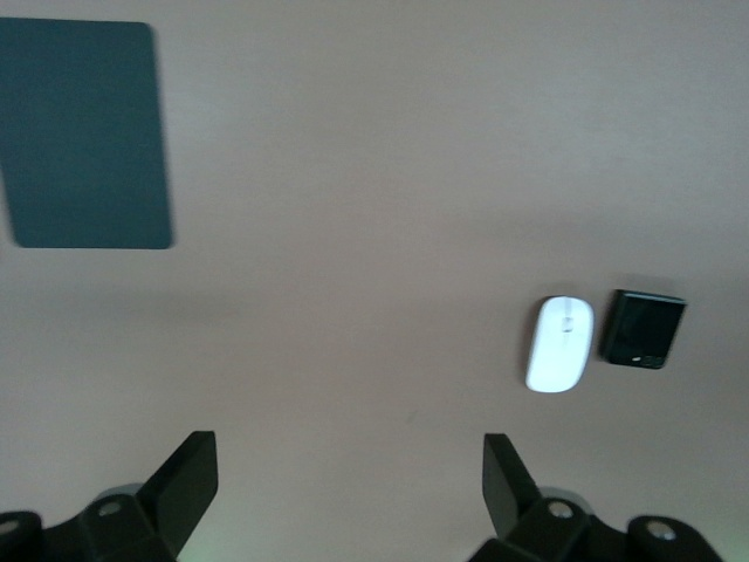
**Tapping the white mouse on its left edge sends it which way, toward the centre or away from the centre of the image?**
away from the centre

**To lose sight of the phone as quickly as possible by panning, which way should the camera go, left or right?**
left

**Which of the image's two halves, left or right, should you print if you want the phone out of the print?**
left

